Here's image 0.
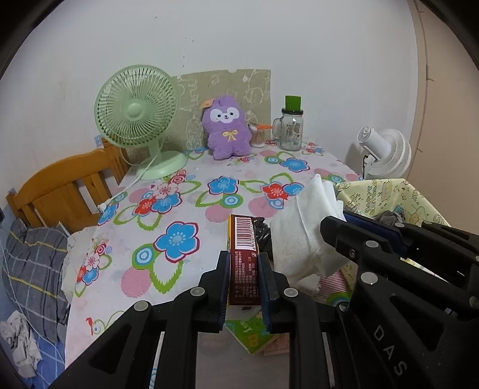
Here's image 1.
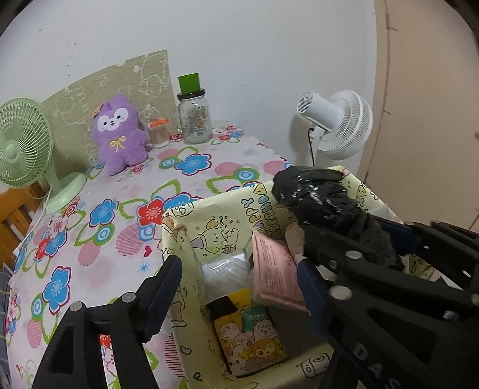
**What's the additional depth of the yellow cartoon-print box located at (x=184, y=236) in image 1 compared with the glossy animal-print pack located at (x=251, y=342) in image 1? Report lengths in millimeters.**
46

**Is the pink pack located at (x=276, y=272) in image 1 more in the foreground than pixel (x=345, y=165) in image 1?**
Yes.

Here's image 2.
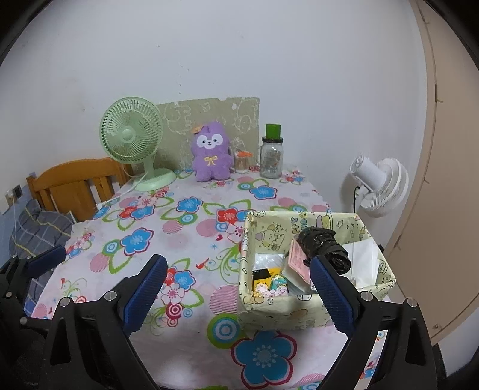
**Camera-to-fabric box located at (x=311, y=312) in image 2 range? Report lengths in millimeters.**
157

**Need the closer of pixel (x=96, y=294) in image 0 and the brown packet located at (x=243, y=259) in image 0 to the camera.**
brown packet located at (x=243, y=259) in image 0

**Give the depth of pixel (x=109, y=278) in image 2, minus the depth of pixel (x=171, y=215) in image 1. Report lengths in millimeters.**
116

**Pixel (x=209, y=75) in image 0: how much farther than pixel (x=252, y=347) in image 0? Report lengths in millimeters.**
347

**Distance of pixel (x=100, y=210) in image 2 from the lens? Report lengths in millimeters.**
477

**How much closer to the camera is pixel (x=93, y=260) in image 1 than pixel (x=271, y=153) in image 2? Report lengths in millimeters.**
359

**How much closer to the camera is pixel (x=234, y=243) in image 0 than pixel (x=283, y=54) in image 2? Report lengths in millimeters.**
393

